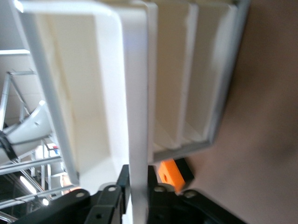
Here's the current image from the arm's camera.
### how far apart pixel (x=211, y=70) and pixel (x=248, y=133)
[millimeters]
Around 125 mm, point to point.

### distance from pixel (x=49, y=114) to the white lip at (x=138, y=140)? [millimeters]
That's roughly 171 mm.

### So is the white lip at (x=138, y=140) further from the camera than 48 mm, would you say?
Yes

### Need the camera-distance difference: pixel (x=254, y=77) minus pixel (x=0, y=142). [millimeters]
-243 mm, approximately.

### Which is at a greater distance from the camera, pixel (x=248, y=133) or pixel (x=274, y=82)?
Pixel (x=248, y=133) is more distant.

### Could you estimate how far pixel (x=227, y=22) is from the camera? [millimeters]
The depth is 272 mm.

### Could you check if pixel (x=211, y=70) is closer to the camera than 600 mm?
Yes

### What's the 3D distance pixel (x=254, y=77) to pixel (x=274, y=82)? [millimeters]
I'd say 32 mm.

